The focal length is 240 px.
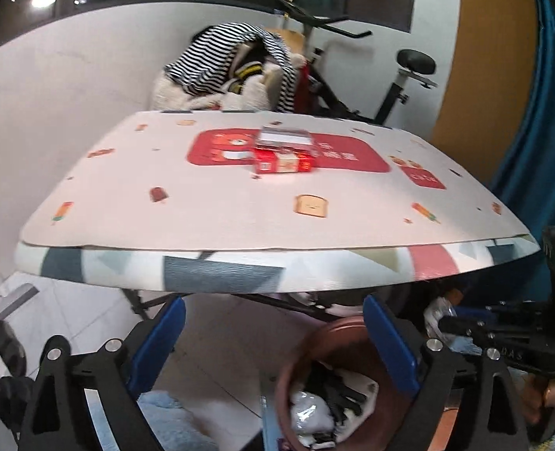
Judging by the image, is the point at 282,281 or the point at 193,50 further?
the point at 193,50

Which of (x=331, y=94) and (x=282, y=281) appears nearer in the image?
(x=282, y=281)

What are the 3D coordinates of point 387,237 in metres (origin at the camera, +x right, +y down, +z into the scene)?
(0.134, 0.014, 0.271)

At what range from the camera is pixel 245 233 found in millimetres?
255

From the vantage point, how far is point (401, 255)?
0.253m

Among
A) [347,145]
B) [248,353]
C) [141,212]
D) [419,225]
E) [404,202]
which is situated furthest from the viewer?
[248,353]

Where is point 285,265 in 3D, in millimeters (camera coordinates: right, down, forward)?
(8, 39, 231)

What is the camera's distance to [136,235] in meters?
0.235

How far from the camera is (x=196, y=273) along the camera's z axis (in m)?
0.215

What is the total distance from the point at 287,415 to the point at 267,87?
0.870 meters

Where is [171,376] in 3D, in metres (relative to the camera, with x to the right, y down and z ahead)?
(-0.290, 0.416, 0.516)

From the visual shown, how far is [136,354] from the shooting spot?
0.064 metres

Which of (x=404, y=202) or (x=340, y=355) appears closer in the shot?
(x=404, y=202)

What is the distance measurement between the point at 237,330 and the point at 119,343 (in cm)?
65.6

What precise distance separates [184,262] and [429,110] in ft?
4.745

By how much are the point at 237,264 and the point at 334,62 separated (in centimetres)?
154.5

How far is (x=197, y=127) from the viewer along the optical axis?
0.501 meters

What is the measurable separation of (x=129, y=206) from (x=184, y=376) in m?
0.512

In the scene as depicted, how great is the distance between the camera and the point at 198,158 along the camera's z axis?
0.375 metres

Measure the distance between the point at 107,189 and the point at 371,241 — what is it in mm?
374

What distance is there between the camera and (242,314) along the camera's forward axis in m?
0.702

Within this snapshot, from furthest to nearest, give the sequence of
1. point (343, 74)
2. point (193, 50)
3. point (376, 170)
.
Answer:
1. point (343, 74)
2. point (193, 50)
3. point (376, 170)

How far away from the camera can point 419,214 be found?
0.316m
